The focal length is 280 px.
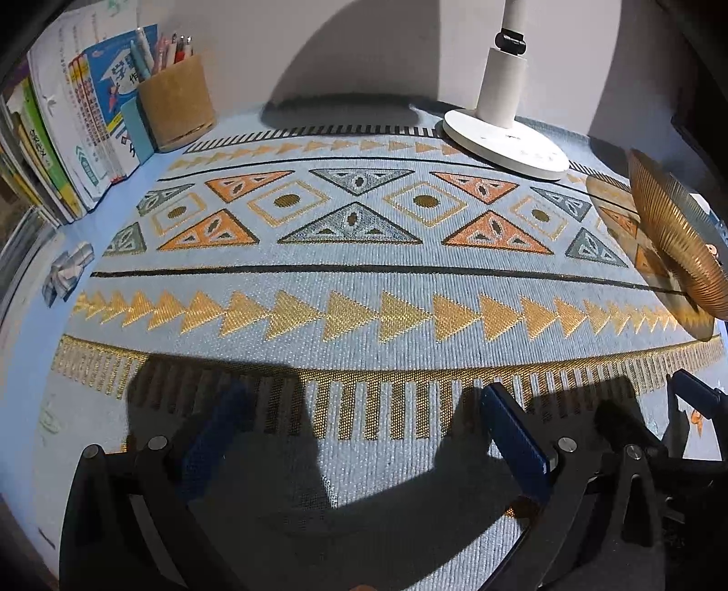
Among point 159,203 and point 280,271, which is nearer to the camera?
point 280,271

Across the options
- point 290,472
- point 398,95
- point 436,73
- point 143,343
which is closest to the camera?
point 290,472

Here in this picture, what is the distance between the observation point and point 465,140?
0.226 meters

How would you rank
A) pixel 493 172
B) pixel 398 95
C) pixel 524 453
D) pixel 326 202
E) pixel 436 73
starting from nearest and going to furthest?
1. pixel 524 453
2. pixel 326 202
3. pixel 493 172
4. pixel 436 73
5. pixel 398 95

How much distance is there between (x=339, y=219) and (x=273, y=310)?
7.5cm

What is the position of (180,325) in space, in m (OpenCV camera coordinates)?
(-0.099, 0.012, 0.130)

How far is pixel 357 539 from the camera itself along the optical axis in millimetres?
79

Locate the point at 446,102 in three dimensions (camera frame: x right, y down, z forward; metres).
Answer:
(0.119, -0.279, 0.301)

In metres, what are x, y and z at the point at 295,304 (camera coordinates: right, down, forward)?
(-0.033, 0.000, 0.137)

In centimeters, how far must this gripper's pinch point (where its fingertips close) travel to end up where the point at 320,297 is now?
4.4

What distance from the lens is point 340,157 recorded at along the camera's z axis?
0.220 metres

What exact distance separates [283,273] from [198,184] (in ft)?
0.502

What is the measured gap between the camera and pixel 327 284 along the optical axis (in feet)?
0.473

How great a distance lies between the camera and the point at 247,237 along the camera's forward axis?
0.542 ft

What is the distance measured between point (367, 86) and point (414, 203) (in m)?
0.249

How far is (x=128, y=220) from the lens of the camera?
7.43 inches

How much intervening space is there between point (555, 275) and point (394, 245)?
109mm

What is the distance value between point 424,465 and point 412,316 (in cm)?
7.0

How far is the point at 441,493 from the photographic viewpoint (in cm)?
8.9

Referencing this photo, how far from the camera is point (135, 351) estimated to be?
0.392ft

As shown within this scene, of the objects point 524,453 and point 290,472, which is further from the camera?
point 290,472

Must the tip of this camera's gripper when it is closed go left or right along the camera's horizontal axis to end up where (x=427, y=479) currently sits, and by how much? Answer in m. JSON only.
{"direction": "right", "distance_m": 0.026}

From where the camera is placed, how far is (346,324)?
5.17 inches

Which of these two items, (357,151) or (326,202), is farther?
(357,151)

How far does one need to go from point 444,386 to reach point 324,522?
0.077 m

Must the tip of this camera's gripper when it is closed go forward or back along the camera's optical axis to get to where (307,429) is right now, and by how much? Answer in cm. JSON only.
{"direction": "back", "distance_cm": 2.6}

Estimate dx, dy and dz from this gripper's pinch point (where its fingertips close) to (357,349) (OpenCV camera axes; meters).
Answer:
(-0.001, -0.014, -0.006)
